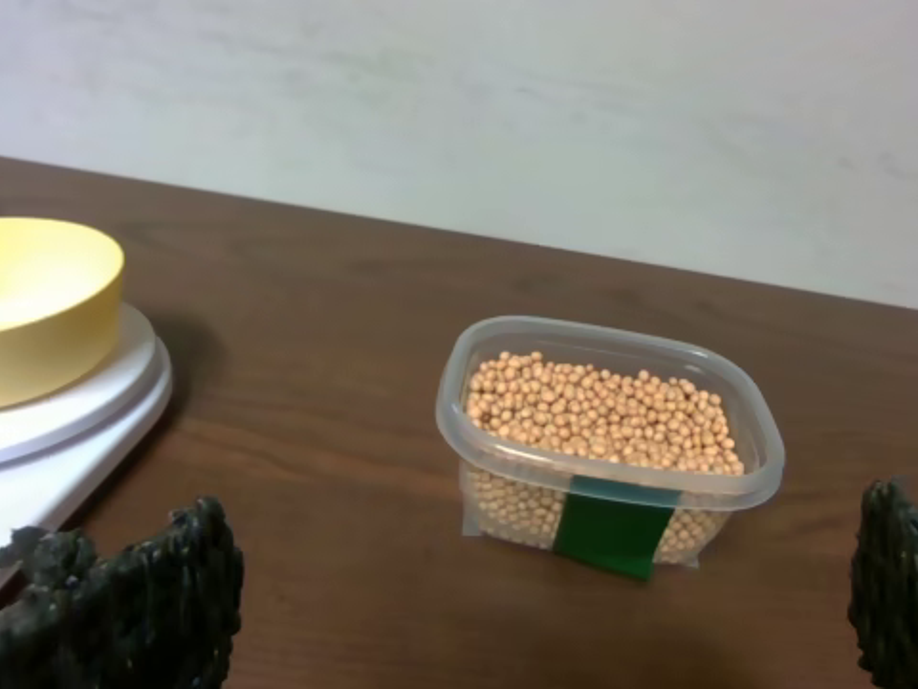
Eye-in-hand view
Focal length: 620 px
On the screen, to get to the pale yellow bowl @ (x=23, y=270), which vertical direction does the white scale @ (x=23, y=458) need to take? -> up
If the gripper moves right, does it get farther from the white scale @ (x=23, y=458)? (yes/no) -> Yes.
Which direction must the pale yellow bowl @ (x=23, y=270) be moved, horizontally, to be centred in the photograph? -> right
